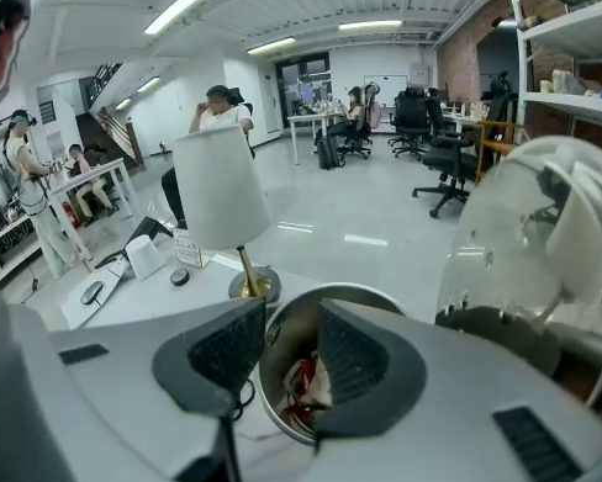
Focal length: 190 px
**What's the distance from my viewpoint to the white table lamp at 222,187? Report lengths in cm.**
Somewhere near 23.9 cm.

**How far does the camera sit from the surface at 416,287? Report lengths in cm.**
94.4 cm or so.

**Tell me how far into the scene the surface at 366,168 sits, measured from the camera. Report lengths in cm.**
245.1 cm, roughly.

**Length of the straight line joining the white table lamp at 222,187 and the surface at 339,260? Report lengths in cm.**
About 102.5 cm, straight-line.

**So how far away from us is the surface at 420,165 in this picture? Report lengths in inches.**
It's roughly 94.0 in from the lens.

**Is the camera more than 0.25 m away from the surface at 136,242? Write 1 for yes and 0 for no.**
1

